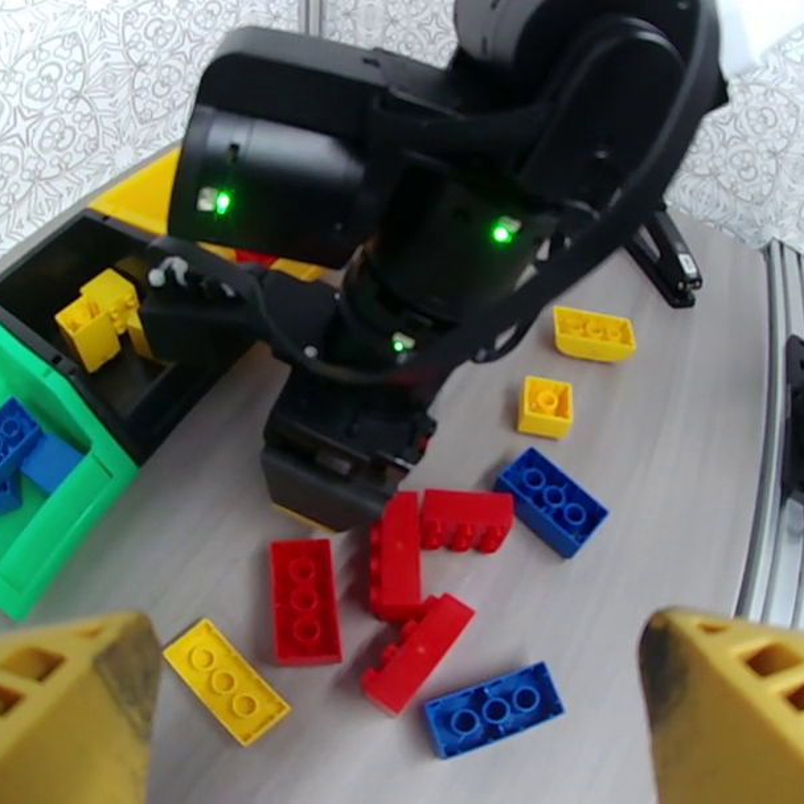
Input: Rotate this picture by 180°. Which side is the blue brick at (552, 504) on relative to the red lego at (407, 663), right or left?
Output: Left
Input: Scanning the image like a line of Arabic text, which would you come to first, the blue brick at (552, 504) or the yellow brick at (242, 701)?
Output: The blue brick
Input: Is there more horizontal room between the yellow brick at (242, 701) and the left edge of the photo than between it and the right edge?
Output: No
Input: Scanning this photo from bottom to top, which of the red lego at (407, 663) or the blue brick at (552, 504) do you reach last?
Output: The blue brick
